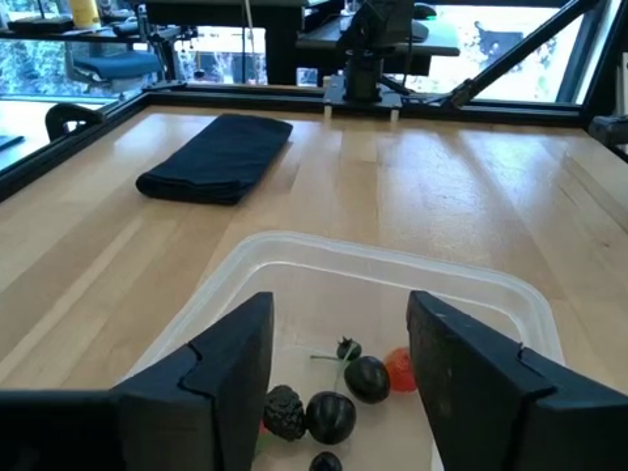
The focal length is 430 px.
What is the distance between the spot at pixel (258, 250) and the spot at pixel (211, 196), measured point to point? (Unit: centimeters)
Somewhere around 19.3 cm.

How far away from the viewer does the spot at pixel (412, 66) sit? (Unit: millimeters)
It's about 951 mm away.

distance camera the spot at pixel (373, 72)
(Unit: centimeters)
67.8 cm, roughly.

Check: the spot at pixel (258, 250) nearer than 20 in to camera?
Yes

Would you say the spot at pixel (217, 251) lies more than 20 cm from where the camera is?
Yes

